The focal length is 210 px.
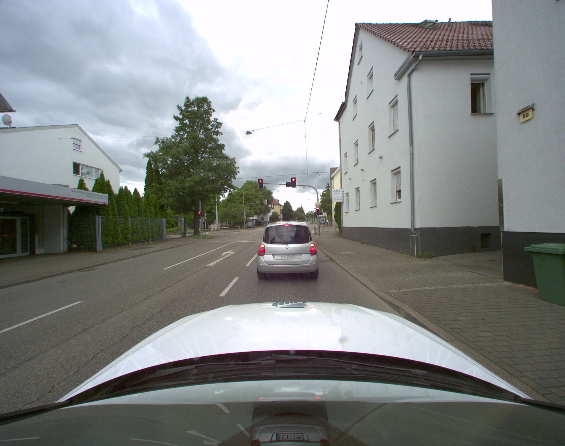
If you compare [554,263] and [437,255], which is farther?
[437,255]

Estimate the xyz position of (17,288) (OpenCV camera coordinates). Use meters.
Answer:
(-7.67, 1.87, 6.02)

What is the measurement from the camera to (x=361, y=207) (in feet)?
42.3

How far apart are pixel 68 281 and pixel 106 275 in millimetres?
893

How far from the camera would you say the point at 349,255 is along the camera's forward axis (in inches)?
343

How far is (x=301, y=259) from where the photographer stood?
531cm

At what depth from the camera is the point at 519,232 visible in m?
4.22

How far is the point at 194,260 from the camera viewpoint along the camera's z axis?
922cm

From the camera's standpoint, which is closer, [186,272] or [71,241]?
[186,272]

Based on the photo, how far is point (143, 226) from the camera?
16832 mm

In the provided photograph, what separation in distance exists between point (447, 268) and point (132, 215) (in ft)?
60.9

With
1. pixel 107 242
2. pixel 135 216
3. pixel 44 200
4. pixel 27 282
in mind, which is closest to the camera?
pixel 27 282

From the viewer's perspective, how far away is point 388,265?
6.69m

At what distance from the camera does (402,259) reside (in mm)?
7311

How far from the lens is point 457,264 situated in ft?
20.2

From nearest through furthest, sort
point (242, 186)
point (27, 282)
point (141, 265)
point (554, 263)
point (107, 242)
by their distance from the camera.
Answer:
1. point (554, 263)
2. point (27, 282)
3. point (141, 265)
4. point (107, 242)
5. point (242, 186)

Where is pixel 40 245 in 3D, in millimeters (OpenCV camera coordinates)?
(-14490, 1410, 12436)

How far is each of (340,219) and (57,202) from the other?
17737mm

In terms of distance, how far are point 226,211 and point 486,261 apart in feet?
161

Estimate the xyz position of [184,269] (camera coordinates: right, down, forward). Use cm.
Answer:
(-350, 163, 723)

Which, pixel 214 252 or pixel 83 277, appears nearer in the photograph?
pixel 83 277

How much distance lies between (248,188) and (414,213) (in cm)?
6191

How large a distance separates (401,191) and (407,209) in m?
0.83
